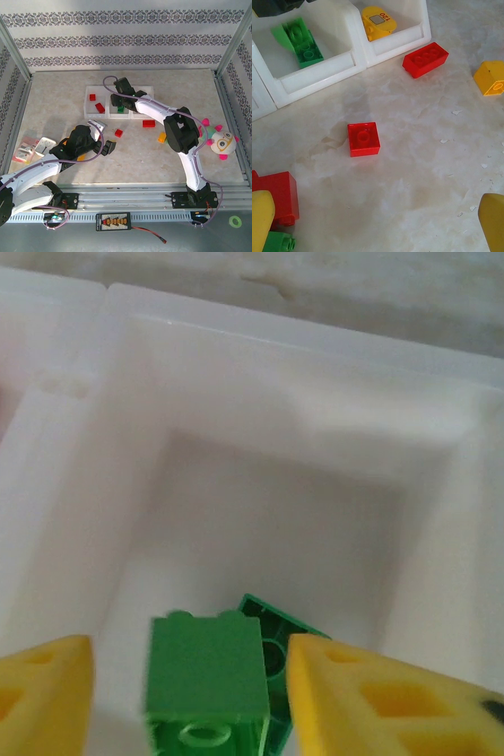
- How far do I need to slide sideways to line up with the containers located at (302, 349)? Answer in cm. Leave out the unit. Use signs: + is left.
= -2.9
- I need the approach-axis distance from the fingertips to the containers located at (302, 349). Answer in cm. Leave out the unit.
= 5.2
- Based on the hand-eye camera, up or down to aim at the containers located at (302, 349)?
= up
